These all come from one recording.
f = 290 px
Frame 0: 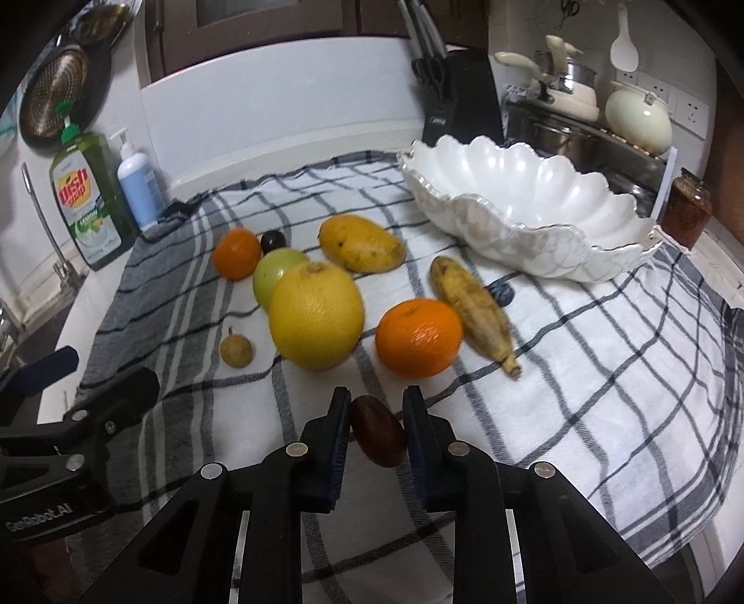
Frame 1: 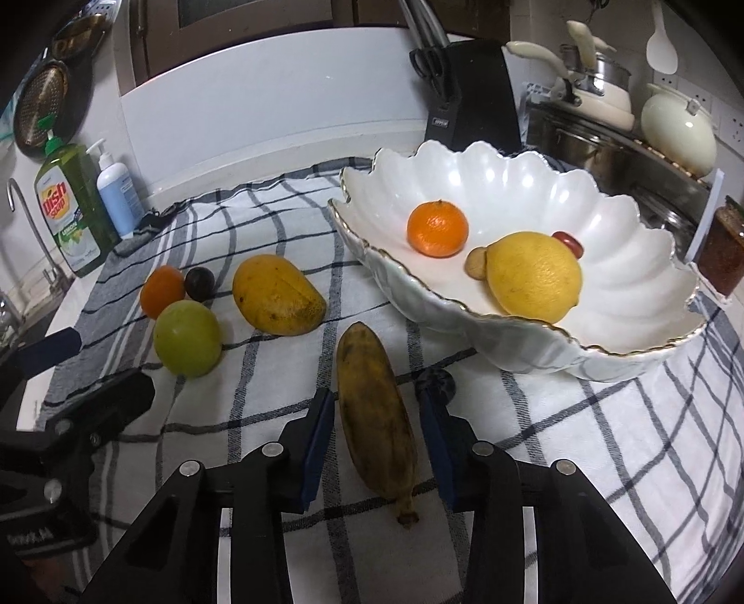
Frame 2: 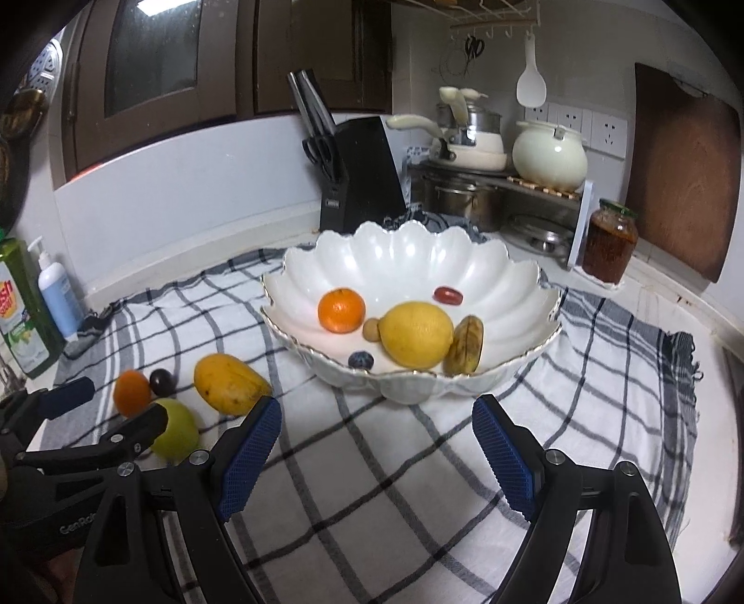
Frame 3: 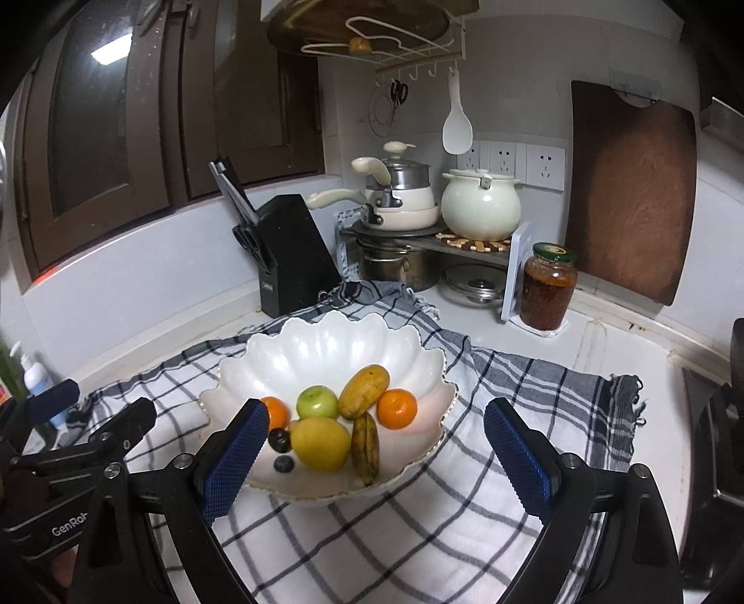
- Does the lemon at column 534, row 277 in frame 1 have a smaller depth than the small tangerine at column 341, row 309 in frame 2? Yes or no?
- Yes.
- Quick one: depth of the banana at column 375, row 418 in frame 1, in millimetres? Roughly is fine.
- 117 mm.
